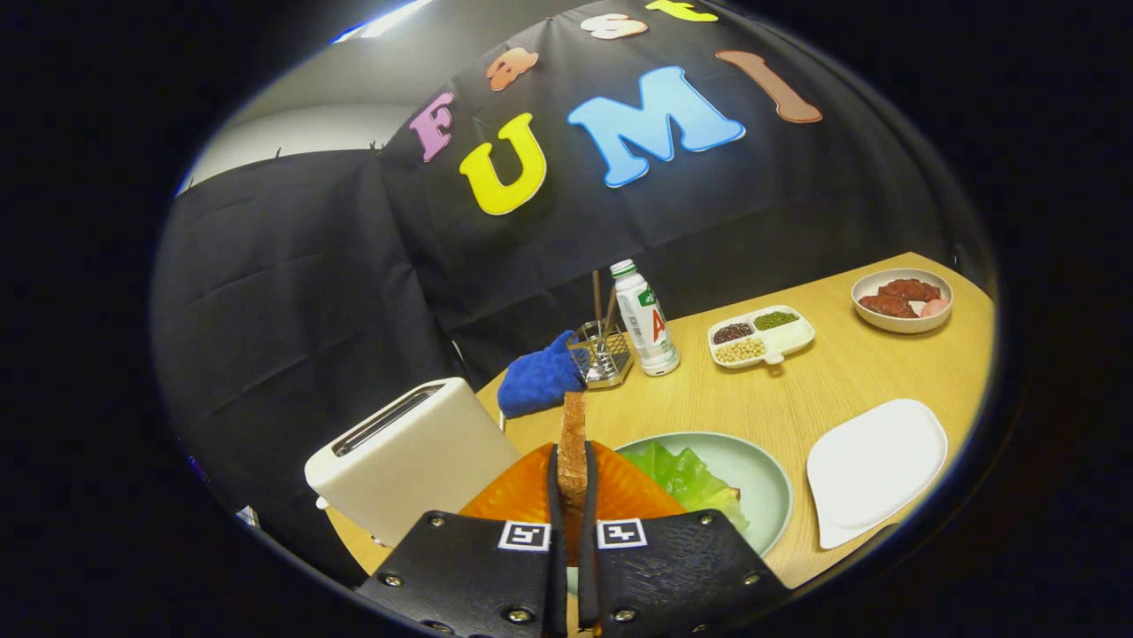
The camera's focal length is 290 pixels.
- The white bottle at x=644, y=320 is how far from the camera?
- It's 42.0 centimetres away.
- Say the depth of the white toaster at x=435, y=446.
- Roughly 22.4 centimetres.
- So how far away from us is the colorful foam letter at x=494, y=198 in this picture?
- 75.2 centimetres, roughly.
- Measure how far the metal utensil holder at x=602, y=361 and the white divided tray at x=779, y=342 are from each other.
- ~28.9 centimetres
